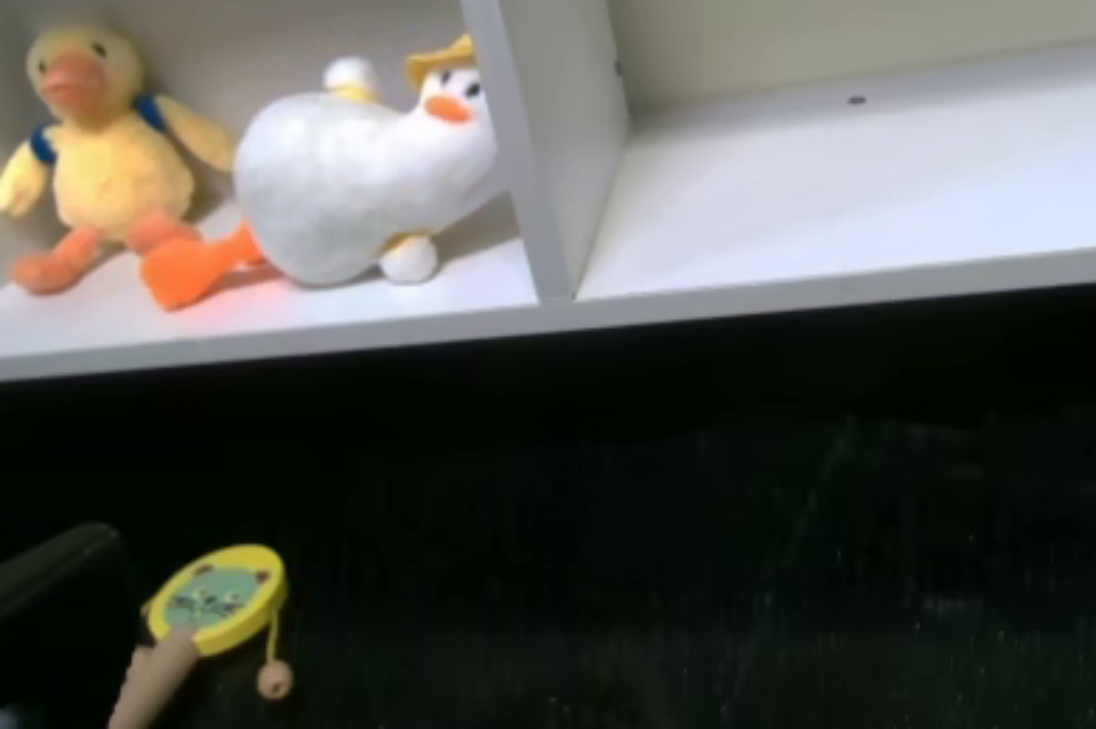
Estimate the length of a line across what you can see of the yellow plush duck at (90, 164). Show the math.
True size ≈ 8.2 cm
Opposite edges: (19, 148), (197, 190)
Size in pixels = √((197 − 19)² + (190 − 148)²) = 183 px
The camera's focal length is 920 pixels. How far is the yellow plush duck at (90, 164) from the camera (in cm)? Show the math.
Distance = focal length × true size / size in pixels = 920 × 8.2 / 183 = 41.2 cm
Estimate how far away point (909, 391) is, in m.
0.349
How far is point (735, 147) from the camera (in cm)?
41.4
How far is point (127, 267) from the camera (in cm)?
42.4
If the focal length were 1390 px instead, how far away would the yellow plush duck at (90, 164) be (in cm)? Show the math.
Distance = focal length × true size / size in pixels = 1390 × 8.2 / 183 = 62.3 cm
